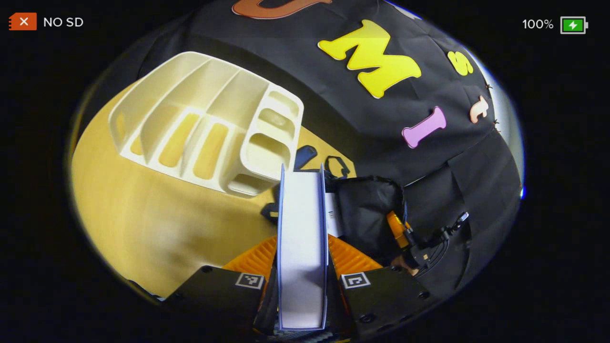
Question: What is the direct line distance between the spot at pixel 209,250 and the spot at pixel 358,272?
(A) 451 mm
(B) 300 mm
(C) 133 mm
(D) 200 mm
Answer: B

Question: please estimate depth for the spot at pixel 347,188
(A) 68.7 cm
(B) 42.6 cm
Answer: B

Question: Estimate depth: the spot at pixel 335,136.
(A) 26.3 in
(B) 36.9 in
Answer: A

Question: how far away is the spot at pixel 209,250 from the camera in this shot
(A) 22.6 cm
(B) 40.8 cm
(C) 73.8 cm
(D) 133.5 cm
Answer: A

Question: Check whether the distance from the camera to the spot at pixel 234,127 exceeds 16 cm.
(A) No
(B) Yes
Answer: B

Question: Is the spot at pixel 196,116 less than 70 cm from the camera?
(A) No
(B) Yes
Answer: B

